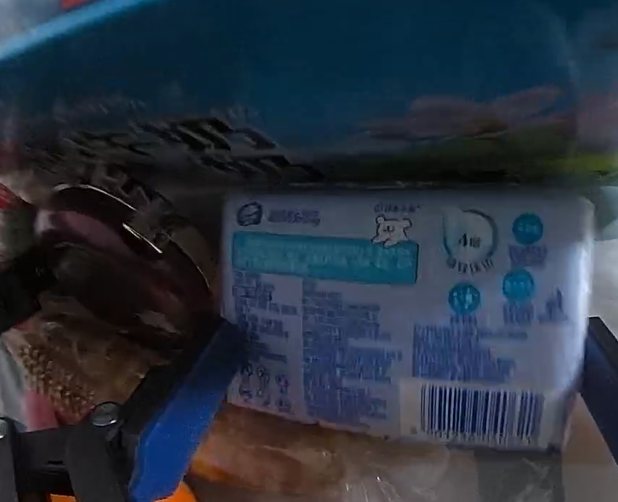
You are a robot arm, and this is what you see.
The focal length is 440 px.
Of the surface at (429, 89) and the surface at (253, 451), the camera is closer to the surface at (429, 89).
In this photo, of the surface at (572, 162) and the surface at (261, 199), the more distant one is the surface at (261, 199).
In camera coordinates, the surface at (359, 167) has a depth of 10.3 cm.
